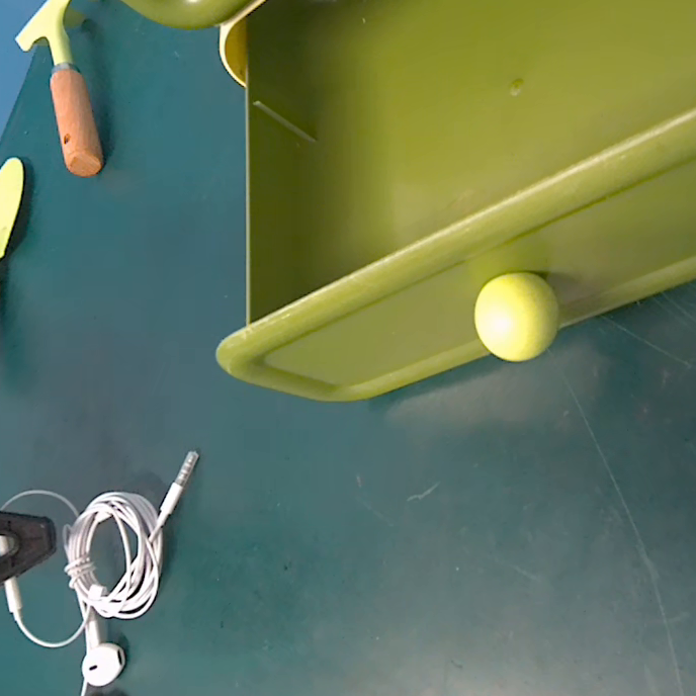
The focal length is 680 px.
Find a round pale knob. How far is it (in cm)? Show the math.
Position in the image: (515, 315)
Edge pixels: (474, 316), (558, 316)
Span in the image = 558 - 474 = 84 px
Physical span ≈ 2.3 cm
Depth = focal length × physical span / span in the image = 680 × 2.3 / 84 = 18.6 cm
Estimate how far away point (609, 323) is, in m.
0.219
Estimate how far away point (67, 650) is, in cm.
34.1
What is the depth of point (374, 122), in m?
0.287
